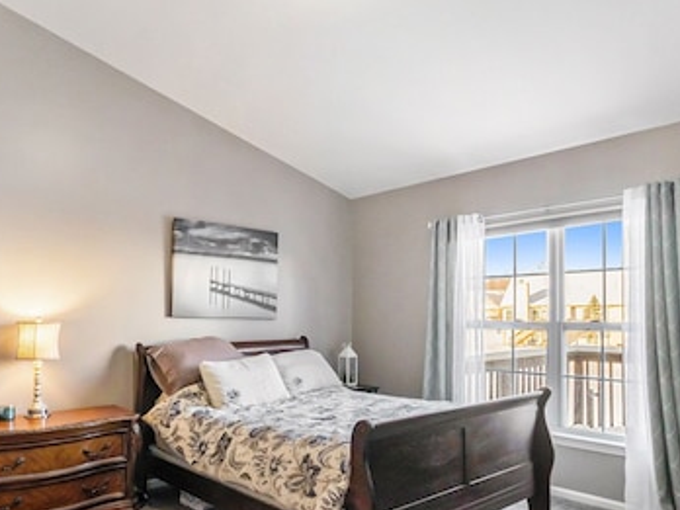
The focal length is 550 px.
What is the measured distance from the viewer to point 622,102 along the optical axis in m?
3.45

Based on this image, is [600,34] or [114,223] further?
[114,223]

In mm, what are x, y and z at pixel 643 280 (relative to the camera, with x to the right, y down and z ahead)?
(1778, 175, 3470)

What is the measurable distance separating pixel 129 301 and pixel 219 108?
157 cm

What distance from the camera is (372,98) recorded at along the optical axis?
12.4ft

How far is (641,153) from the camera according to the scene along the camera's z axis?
3.66 metres

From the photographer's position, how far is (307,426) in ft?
8.92

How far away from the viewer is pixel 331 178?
16.4 ft

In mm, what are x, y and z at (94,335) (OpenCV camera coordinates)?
(-1643, 536, 3458)

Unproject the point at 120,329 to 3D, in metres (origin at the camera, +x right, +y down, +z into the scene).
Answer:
(-1.52, 0.51, 3.59)

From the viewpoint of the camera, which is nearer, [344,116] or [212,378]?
[212,378]

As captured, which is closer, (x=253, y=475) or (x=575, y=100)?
(x=253, y=475)

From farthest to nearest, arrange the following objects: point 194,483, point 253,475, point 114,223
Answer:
point 114,223
point 194,483
point 253,475

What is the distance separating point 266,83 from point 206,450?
2.41m

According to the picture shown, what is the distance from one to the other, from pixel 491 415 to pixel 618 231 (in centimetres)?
168

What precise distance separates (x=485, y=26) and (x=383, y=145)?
139 centimetres

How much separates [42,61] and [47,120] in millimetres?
363

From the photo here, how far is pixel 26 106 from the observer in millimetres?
3317

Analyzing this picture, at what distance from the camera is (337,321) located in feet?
16.6

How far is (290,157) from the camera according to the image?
4716mm

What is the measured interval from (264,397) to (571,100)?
2581mm

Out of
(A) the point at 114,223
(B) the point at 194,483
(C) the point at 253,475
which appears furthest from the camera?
(A) the point at 114,223

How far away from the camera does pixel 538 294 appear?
4.14m
